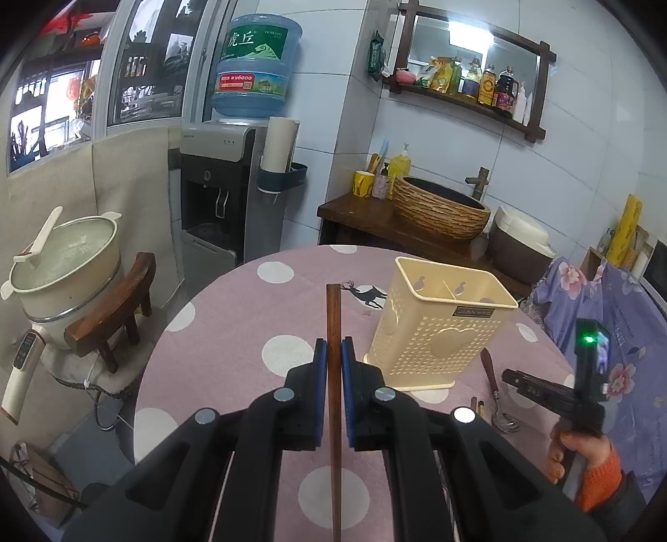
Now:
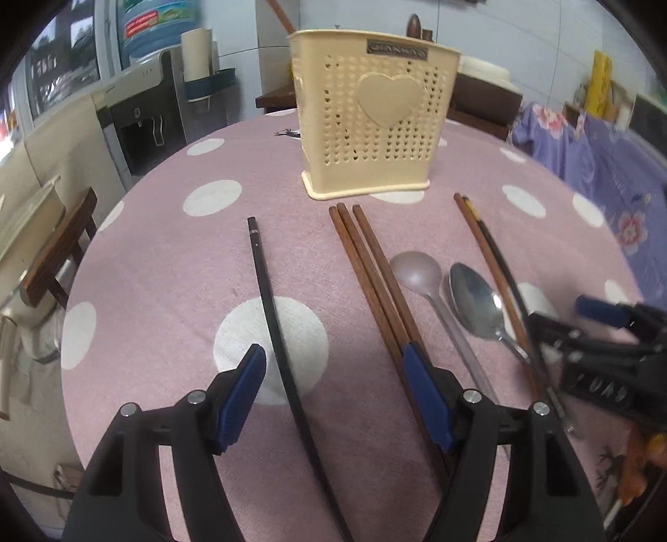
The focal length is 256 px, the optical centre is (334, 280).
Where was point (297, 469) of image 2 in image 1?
out of view
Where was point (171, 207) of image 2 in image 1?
[248, 348]
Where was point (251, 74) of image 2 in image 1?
[319, 176]
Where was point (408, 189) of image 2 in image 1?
[438, 388]
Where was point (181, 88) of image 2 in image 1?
[255, 172]
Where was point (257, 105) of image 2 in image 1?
[318, 214]
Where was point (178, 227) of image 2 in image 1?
[259, 379]
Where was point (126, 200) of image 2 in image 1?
[196, 306]
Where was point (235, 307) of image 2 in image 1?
[313, 470]
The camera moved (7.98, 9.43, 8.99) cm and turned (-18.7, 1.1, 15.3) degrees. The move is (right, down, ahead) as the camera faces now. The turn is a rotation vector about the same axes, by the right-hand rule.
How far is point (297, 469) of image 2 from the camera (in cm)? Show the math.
Same point in image 1: out of view, so can't triangulate
Estimated depth ≈ 9.8 cm
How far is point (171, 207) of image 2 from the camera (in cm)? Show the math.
Same point in image 1: (248, 348)
Lens distortion: too large to triangulate
Estimated depth ≈ 23.6 cm
